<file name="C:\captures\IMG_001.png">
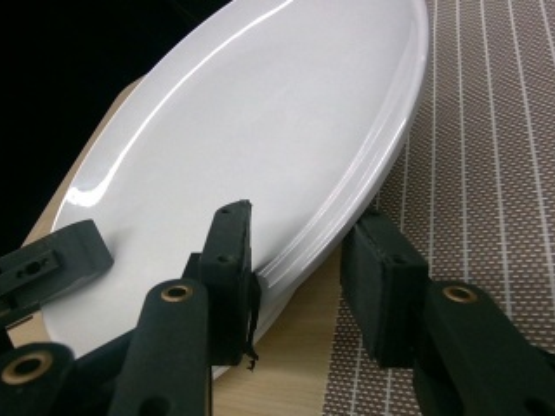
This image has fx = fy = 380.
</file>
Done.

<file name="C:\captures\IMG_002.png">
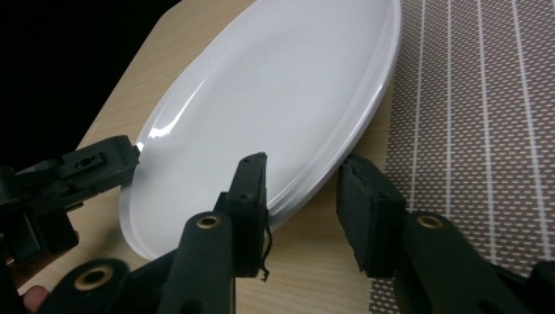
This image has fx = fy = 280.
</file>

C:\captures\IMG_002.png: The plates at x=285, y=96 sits 18 cm from the camera.
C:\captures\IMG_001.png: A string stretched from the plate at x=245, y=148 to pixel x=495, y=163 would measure 11 cm.
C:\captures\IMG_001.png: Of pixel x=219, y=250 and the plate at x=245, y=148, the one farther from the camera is the plate at x=245, y=148.
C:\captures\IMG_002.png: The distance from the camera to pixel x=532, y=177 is 10 cm.
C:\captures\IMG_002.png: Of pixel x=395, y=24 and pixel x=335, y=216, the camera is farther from pixel x=335, y=216.
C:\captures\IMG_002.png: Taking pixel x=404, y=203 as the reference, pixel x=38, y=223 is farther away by 11 cm.
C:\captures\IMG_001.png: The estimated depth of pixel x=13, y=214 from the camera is 109 cm.
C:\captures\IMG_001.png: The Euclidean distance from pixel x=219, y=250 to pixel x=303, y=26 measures 15 cm.
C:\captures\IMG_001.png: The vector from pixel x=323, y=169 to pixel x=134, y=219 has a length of 11 cm.
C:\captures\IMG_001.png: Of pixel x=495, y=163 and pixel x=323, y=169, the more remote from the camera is pixel x=495, y=163.
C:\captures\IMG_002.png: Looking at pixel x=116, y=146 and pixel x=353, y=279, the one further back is pixel x=116, y=146.
